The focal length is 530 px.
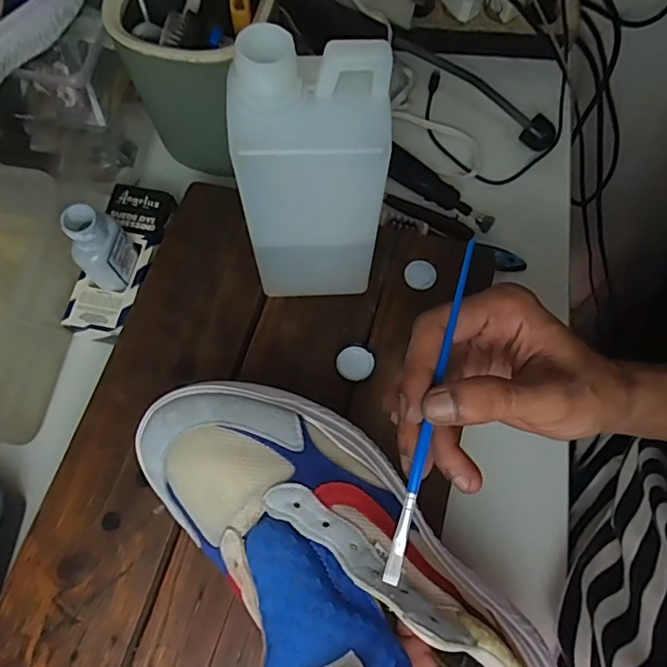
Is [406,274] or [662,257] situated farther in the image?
[662,257]

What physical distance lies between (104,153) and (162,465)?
0.380 metres

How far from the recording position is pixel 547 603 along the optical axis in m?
0.393

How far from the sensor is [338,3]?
0.572 meters

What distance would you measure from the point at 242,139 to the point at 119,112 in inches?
13.61

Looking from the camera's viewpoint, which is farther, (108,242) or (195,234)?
(195,234)

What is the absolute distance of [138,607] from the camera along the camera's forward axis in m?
0.364

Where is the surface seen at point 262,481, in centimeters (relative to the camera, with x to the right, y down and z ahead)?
(-3.7, 8.0, 28.3)

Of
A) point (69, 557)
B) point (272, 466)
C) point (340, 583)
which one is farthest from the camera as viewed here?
point (69, 557)

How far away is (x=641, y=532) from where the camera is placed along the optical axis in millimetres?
325

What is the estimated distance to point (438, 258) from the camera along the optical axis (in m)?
0.460

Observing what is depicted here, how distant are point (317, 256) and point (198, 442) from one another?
159 mm

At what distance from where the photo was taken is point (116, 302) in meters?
0.461

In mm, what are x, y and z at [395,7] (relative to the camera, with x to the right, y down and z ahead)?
(65, -326, 558)

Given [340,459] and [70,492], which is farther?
[70,492]

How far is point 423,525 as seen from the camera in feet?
1.025

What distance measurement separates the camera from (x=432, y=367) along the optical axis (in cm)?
24.6

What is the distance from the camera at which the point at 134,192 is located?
49.9 cm

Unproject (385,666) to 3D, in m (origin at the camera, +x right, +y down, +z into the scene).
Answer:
(0.025, 0.156, 0.239)

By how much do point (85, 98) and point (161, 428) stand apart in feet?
1.201

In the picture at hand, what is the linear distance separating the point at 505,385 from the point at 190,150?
40.2cm

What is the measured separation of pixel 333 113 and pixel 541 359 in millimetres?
165

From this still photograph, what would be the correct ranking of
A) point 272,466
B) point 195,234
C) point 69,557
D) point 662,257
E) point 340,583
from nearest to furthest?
point 340,583
point 272,466
point 69,557
point 195,234
point 662,257
